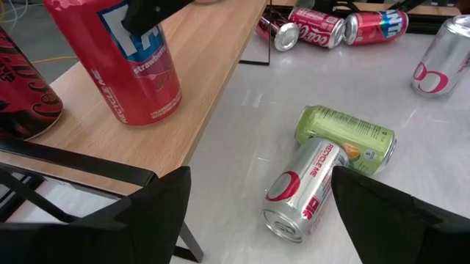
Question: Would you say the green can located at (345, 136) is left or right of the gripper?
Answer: right

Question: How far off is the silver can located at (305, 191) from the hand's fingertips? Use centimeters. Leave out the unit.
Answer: 16.1

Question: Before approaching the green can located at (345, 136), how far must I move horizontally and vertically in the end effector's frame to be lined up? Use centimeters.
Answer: right 12.9 / down 5.1

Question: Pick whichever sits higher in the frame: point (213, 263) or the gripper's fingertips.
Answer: the gripper's fingertips

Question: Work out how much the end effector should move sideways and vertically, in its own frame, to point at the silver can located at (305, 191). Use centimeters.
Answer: right 6.2 / down 8.8

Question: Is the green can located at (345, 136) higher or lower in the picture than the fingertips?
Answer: higher

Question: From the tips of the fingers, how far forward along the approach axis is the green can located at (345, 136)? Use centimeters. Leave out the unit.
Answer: 19.0

